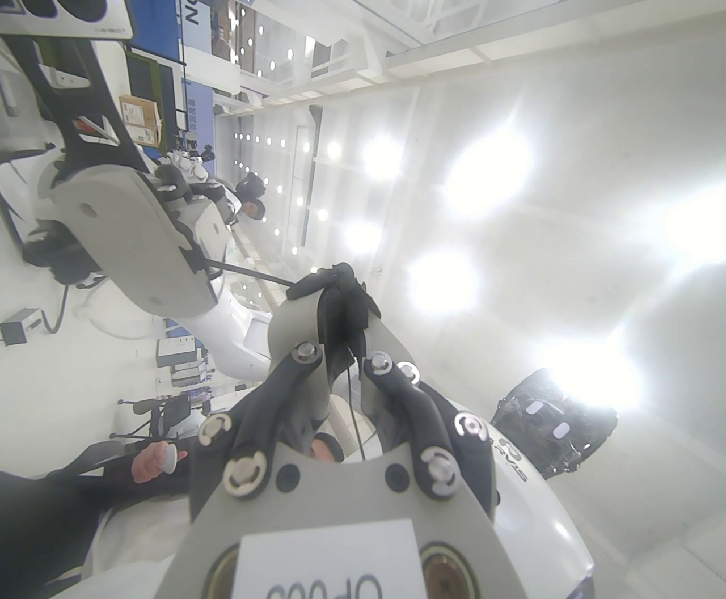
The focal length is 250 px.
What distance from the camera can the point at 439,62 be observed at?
4.050 metres

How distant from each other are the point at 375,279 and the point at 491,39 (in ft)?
12.798

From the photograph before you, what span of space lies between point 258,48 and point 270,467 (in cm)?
736.9

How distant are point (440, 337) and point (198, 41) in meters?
6.461

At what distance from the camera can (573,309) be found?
10.472 ft

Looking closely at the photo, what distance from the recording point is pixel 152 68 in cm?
194.1

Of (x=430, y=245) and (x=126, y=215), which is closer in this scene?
(x=126, y=215)

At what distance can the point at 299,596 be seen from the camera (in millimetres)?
45

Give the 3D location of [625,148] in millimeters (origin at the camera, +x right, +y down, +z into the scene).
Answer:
(3097, -1666, 2834)

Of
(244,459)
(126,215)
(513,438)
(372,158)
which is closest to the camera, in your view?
(244,459)

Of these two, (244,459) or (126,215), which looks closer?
(244,459)

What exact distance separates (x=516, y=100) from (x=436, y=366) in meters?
4.128

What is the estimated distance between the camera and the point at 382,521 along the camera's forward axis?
0.178ft

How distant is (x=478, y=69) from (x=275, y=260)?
224.46 inches

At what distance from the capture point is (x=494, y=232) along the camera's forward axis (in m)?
3.721

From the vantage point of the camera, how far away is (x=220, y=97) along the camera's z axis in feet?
18.224

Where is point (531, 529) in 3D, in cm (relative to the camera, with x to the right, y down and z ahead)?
(19.8, 25.2, 27.5)

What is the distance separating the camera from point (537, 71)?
333.5 cm

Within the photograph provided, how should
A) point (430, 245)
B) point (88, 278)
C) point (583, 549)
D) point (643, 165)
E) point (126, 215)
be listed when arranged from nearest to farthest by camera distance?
point (126, 215) → point (88, 278) → point (583, 549) → point (643, 165) → point (430, 245)

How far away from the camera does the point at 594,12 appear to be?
2861 mm

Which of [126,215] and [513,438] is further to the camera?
[513,438]

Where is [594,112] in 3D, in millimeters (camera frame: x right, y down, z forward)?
(2908, -2196, 2993)

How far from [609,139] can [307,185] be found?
204.04 inches
